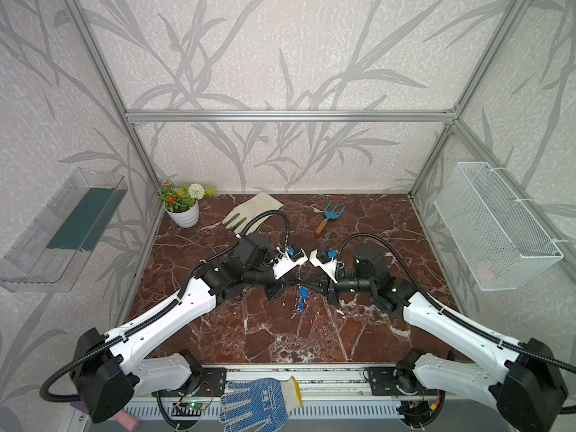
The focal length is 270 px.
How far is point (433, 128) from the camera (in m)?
1.043
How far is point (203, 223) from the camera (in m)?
1.135
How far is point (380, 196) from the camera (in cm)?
123.7
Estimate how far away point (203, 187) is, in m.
1.055
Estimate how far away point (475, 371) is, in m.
0.523
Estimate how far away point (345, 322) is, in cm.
86.3
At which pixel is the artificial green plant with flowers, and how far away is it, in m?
(180, 197), 0.997 m
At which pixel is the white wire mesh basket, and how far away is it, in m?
(505, 245), 0.640 m
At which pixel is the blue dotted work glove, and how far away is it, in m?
(273, 395), 0.725 m
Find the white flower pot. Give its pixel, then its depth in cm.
(188, 218), 105.9 cm
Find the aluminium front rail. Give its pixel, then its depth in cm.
(329, 394), 74.1 cm
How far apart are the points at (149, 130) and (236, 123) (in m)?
0.337
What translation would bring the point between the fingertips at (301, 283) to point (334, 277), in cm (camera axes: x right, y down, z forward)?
7.4, -3.5, -8.2
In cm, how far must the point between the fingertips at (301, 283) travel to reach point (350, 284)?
13.9
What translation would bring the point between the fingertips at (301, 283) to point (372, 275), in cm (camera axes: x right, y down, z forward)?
15.2, -4.9, -12.3
